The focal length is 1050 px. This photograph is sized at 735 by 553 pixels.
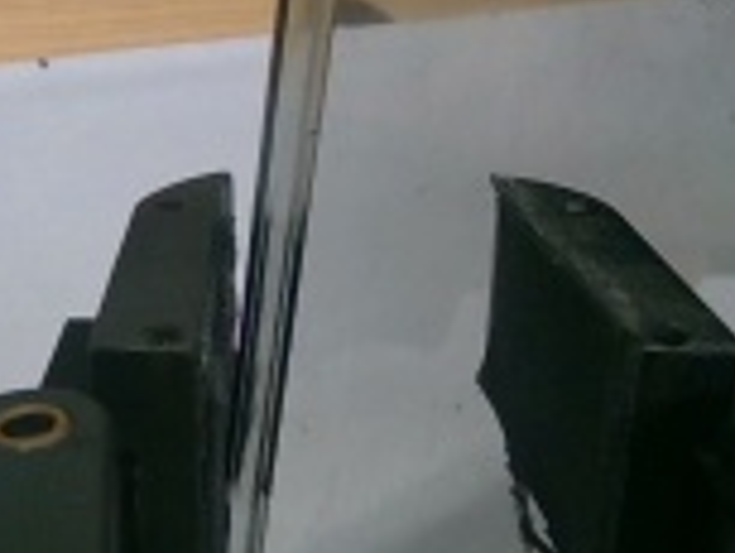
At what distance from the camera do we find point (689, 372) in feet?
0.25

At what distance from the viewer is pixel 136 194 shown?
0.25 metres

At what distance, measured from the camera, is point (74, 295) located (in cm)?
22.3

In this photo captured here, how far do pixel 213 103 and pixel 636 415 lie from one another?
0.23 m

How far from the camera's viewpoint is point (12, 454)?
66mm

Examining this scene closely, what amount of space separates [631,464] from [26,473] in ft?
0.14

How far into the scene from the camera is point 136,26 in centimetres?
33.3

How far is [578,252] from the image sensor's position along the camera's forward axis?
0.302 ft

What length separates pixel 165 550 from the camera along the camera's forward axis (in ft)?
0.27

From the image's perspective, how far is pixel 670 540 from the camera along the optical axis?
0.269ft

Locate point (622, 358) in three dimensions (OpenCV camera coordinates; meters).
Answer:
(0.018, 0.006, 0.079)

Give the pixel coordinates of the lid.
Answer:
(583, 36)

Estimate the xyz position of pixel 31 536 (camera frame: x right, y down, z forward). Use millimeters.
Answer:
(-20, 15, 59)
